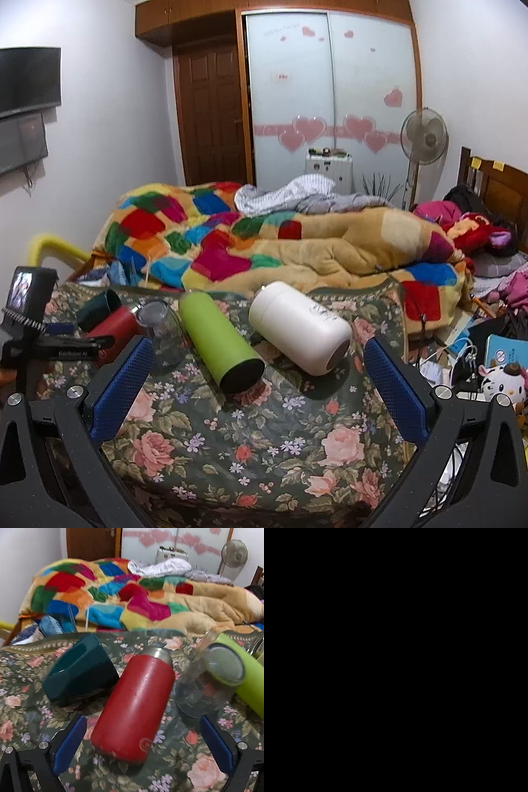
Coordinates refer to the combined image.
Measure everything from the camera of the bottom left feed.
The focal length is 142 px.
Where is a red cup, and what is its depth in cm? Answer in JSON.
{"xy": [135, 705], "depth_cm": 12.4}
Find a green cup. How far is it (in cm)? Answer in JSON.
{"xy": [257, 685], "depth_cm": 15.5}
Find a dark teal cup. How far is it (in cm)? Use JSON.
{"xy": [80, 673], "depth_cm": 13.7}
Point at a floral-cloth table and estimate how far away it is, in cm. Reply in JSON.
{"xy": [165, 781], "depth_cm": 13.3}
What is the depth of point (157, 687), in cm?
14.1
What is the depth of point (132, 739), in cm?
10.9
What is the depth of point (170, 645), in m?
0.239
